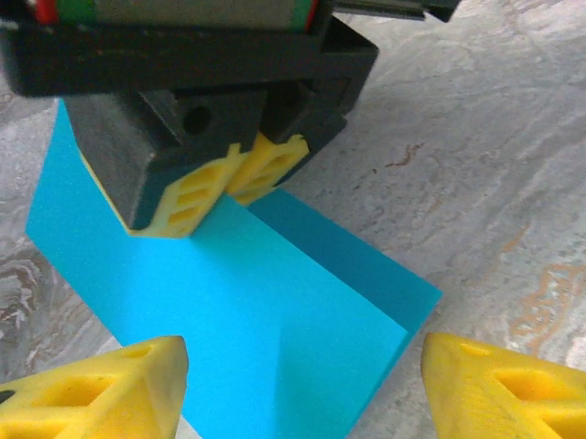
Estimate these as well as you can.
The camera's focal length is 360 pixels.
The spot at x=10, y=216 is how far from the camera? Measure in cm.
21.0

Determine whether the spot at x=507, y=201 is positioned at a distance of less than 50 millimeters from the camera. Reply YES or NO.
NO

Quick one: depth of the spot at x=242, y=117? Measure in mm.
75

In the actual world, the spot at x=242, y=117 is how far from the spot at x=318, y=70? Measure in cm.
1.8

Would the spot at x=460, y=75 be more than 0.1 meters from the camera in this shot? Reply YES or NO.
YES

